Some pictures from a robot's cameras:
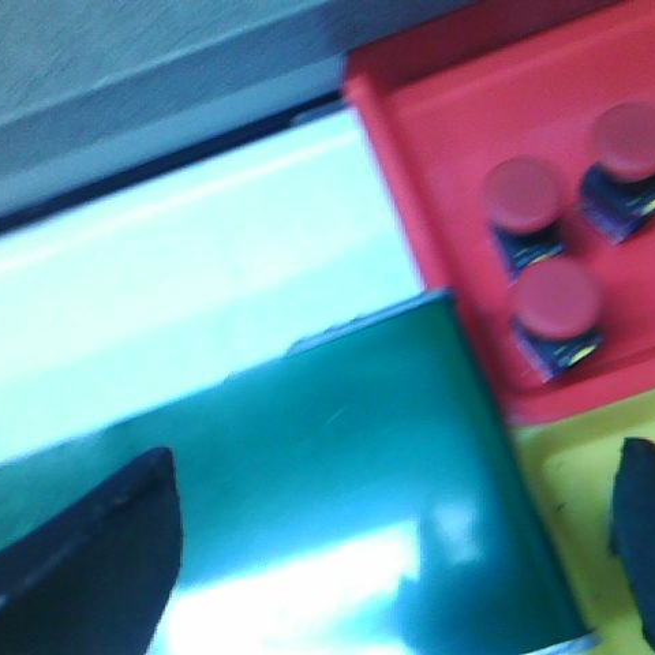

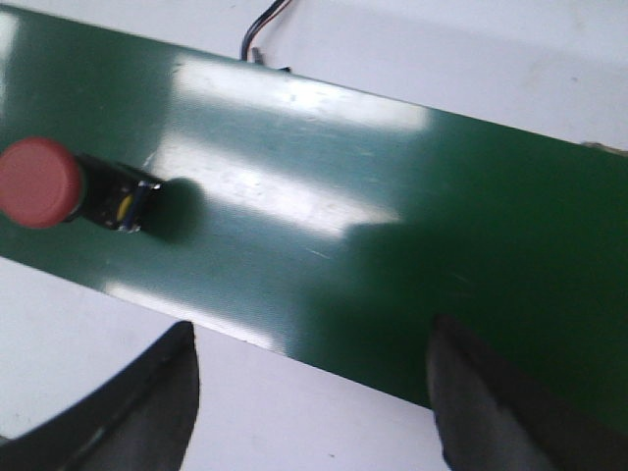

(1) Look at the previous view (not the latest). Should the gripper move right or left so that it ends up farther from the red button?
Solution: left
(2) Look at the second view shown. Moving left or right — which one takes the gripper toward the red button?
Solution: left
